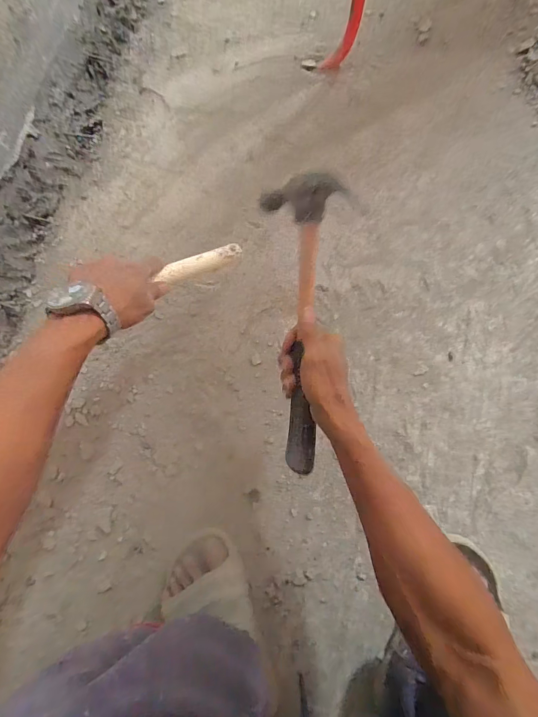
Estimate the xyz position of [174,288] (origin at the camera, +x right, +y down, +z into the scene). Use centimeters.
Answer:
(-15.6, -11.4, 54.6)

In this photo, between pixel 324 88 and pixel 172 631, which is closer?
pixel 172 631

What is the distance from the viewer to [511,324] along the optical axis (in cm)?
51.9

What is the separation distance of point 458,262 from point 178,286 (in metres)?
0.453

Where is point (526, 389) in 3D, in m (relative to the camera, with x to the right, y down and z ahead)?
(0.393, 0.048, 0.508)

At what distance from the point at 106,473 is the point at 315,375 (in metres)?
0.372

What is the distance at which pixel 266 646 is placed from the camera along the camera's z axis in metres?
0.441

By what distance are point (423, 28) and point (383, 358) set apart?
613 mm

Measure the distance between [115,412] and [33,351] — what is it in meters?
0.273

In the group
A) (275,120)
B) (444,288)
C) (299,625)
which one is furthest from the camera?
(275,120)

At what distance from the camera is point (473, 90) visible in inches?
23.16

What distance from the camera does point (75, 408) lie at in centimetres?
51.4

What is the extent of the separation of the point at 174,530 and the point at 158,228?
1.581 ft

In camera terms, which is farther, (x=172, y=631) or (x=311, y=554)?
(x=311, y=554)

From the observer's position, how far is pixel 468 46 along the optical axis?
0.599 m

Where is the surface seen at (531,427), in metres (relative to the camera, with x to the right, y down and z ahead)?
(0.395, 0.104, 0.502)

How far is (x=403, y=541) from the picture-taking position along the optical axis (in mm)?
295

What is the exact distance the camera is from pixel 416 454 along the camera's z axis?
0.502 meters

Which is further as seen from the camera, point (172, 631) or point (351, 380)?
point (351, 380)

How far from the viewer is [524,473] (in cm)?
48.9

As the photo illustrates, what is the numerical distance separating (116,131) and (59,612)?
2.515 ft

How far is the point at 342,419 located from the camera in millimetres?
329

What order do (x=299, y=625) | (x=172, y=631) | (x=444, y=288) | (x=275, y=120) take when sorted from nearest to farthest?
(x=172, y=631) → (x=299, y=625) → (x=444, y=288) → (x=275, y=120)
